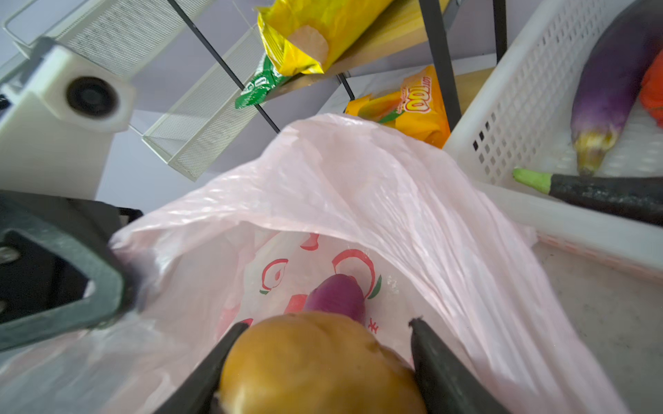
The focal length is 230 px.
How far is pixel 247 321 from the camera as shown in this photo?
0.243 meters

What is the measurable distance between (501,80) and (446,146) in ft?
0.253

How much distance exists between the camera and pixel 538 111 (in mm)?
227

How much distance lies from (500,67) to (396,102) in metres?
0.117

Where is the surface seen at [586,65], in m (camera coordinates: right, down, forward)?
(0.264, -0.128, 0.235)

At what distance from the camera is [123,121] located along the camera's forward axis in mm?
138

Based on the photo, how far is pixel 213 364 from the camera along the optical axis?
70 millimetres

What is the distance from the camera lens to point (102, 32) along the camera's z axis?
385mm

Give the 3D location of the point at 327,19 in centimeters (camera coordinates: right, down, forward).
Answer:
(0.0, -12.3, 16.8)

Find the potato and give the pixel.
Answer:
[315,361]

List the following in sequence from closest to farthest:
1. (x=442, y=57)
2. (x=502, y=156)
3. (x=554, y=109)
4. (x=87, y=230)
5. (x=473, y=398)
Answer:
(x=473, y=398) < (x=87, y=230) < (x=442, y=57) < (x=502, y=156) < (x=554, y=109)

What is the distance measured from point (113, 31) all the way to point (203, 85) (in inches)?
5.76

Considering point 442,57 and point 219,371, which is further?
point 442,57

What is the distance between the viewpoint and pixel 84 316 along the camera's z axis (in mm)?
91

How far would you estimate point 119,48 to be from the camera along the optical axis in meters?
0.399

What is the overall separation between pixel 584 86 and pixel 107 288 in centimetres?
38.7

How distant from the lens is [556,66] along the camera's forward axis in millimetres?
231

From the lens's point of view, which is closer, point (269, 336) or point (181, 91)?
point (269, 336)
